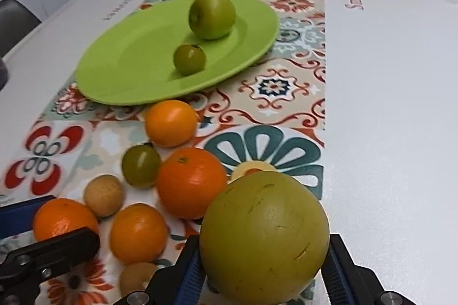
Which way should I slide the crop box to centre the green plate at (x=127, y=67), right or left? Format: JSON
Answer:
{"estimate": "left"}
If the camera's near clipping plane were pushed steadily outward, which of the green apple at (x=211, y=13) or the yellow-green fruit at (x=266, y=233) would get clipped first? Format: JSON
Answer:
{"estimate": "the yellow-green fruit"}
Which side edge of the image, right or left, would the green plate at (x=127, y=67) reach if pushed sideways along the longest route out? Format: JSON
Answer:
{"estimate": "right"}
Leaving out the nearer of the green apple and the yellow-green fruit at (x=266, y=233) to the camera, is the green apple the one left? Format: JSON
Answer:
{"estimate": "yes"}
